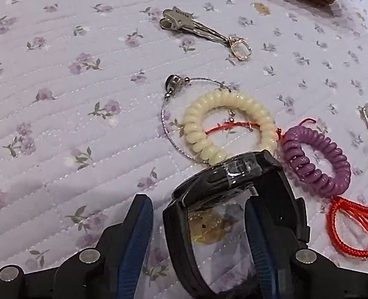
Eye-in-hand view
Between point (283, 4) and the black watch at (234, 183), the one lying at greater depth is point (283, 4).
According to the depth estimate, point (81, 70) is 6.0 inches from the camera.
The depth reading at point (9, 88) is 5.2 inches.
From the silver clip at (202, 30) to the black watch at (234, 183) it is 5.5 inches.
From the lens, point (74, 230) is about 4.4 inches away.
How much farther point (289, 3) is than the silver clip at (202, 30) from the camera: 3.3 inches.
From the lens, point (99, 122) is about 5.5 inches away.
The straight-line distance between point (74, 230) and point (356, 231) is 6.4 inches.
